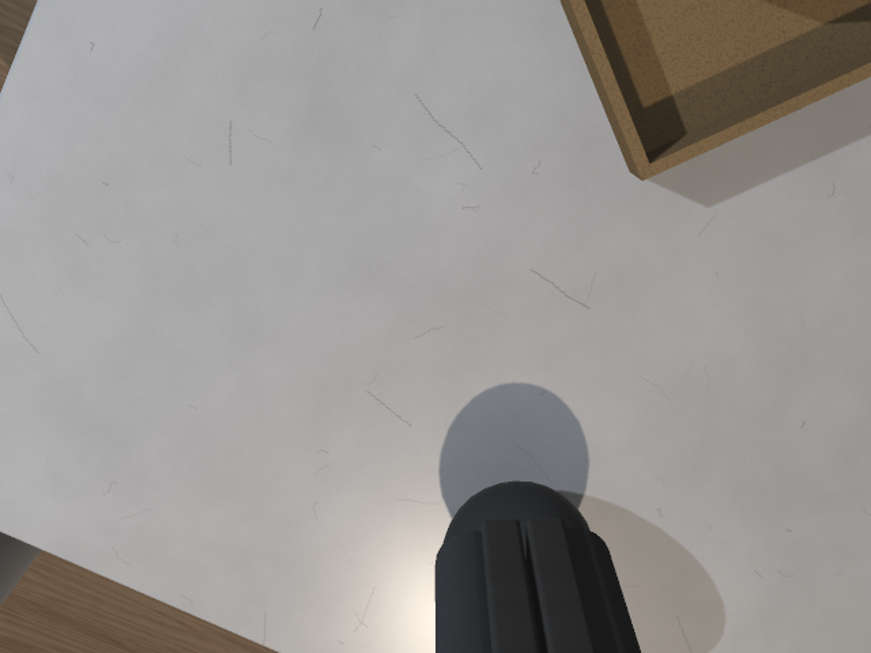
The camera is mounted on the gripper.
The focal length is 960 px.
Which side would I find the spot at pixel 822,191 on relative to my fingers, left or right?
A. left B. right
B.
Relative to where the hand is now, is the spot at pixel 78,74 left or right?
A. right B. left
B.
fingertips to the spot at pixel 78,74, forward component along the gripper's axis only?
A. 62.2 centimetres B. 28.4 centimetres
B.
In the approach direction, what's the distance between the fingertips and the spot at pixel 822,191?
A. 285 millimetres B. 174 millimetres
A.
